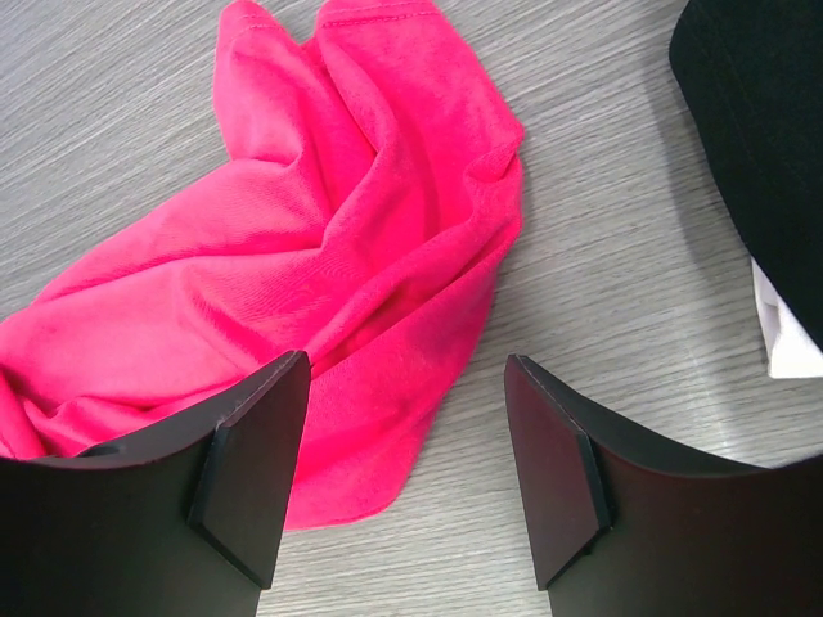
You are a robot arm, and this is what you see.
**If the robot picked up the red cloth seen at (355, 228), would it need to carry it left or right to reach the black cloth seen at (747, 57)?**
right

**If the black cloth seen at (747, 57) were slid to the red cloth seen at (355, 228), which way would it move in the image, down or up?**
down

